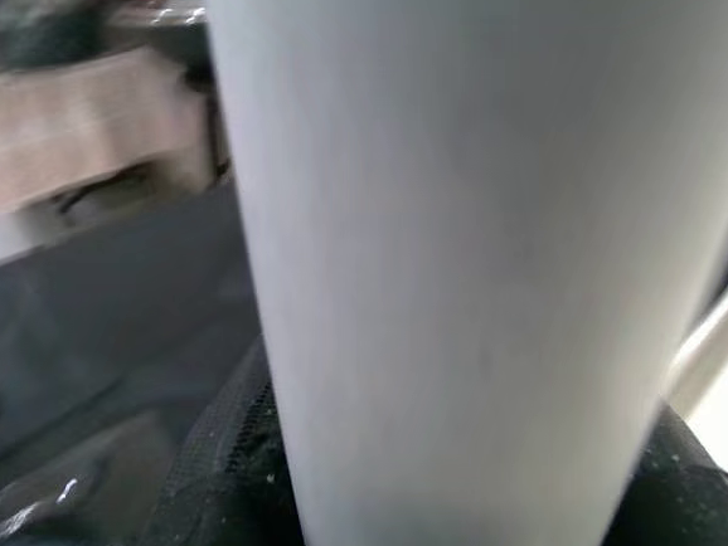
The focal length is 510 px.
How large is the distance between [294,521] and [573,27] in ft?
0.196

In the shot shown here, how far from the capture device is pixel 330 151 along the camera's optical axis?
0.151ft

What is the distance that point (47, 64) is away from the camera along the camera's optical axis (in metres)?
0.805

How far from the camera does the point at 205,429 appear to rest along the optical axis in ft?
0.204

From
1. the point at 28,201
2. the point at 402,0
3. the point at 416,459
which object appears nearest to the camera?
the point at 402,0

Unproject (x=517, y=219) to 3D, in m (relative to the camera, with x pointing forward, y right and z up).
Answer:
(0.045, 0.014, 0.005)

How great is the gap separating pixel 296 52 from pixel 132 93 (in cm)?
95.7

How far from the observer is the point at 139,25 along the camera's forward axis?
741 millimetres

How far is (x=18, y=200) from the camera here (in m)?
0.837

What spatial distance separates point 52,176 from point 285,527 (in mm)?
958

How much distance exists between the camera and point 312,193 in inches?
1.92

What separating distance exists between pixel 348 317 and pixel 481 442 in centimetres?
2.2

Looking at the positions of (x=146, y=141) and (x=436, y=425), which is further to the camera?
(x=146, y=141)

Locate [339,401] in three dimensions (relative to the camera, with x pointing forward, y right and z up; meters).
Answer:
(0.058, -0.003, -0.015)

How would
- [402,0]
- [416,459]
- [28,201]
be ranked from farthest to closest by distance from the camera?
[28,201] → [416,459] → [402,0]

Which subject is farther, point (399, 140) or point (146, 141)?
point (146, 141)

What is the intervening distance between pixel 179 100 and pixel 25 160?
0.866 feet

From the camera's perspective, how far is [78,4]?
0.808m

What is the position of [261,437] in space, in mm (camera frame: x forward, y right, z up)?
(62, -12, -20)

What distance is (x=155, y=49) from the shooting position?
0.758 metres

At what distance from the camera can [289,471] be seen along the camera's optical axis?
0.062m

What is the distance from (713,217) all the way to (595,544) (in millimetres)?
44

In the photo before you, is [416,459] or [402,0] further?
[416,459]
